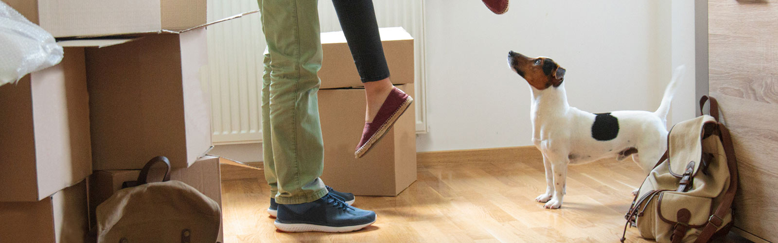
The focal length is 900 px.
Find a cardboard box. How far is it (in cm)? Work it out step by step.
Location: (149, 101)
Endpoints: (122, 168), (175, 34)
Apparent size = √((175 − 122)² + (168 − 34)²) = 144 px
Actual size ≈ 34.6 cm
Depth = focal length × actual size ÷ apparent size = 900 × 34.6 ÷ 144 = 216.2 cm
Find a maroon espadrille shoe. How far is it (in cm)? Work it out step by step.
Location: (383, 120)
Endpoints: (355, 156), (404, 93)
Apparent size = √((404 − 355)² + (156 − 93)²) = 80 px
Actual size ≈ 21.1 cm
Depth = focal length × actual size ÷ apparent size = 900 × 21.1 ÷ 80 = 237.4 cm
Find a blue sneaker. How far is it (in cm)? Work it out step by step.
Location: (323, 216)
Endpoints: (275, 219), (375, 216)
Apparent size = √((375 − 275)² + (219 − 216)²) = 100 px
Actual size ≈ 28.9 cm
Depth = focal length × actual size ÷ apparent size = 900 × 28.9 ÷ 100 = 260.1 cm
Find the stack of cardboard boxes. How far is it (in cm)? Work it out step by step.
Location: (351, 119)
Endpoints: (342, 32), (369, 194)
Apparent size = √((369 − 342)² + (194 − 32)²) = 164 px
Actual size ≈ 56.9 cm
Depth = focal length × actual size ÷ apparent size = 900 × 56.9 ÷ 164 = 312.3 cm
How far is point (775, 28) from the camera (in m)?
2.270
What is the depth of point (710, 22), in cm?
248.6
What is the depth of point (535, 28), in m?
3.791
